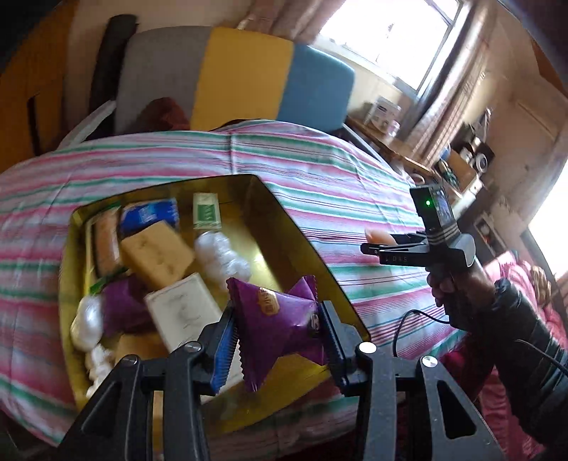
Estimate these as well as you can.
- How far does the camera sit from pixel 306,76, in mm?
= 781
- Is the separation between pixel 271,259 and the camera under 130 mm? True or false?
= False.
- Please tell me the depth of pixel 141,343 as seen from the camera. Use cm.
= 14.7
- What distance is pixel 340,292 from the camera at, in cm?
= 21.8
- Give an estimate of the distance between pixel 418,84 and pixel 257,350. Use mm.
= 2090
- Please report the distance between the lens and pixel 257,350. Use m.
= 0.098
